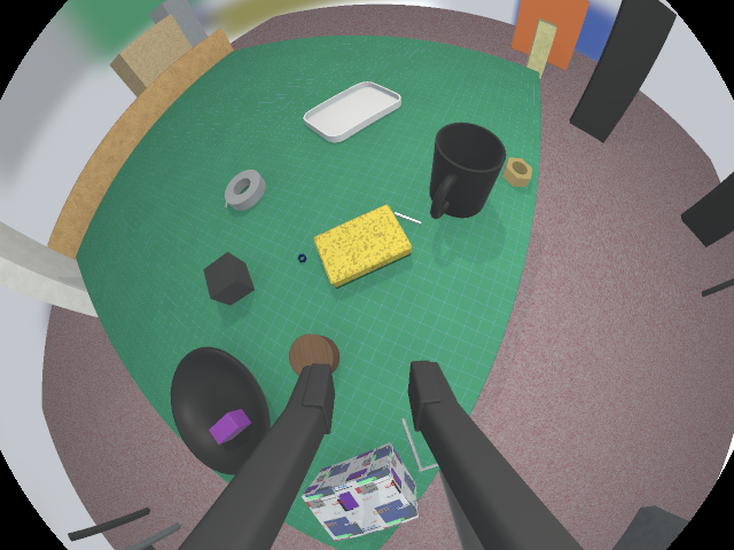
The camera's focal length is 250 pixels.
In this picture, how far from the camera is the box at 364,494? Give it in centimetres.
15.9 centimetres
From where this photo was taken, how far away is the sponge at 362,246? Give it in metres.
0.276 metres
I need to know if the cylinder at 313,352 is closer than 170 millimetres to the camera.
No
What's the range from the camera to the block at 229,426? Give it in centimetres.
22.3 centimetres
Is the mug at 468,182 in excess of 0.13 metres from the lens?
Yes
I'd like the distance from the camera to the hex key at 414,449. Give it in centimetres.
22.3 centimetres
